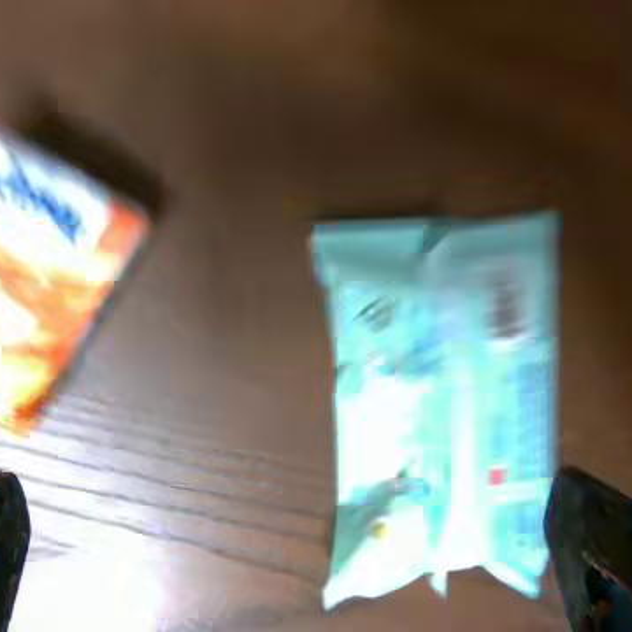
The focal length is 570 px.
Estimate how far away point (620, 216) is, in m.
0.204
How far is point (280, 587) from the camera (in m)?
0.203
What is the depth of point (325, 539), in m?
0.203
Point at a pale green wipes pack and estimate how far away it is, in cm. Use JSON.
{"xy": [441, 395], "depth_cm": 17.4}
